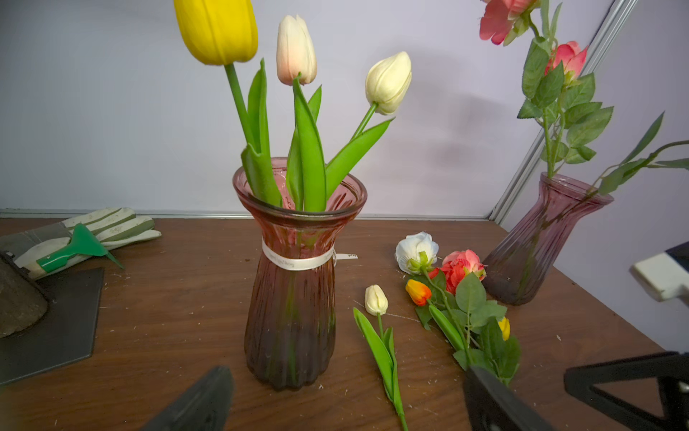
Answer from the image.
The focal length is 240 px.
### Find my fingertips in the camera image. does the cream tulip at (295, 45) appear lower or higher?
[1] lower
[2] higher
2

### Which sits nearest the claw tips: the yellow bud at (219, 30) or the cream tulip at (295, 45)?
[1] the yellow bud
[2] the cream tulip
1

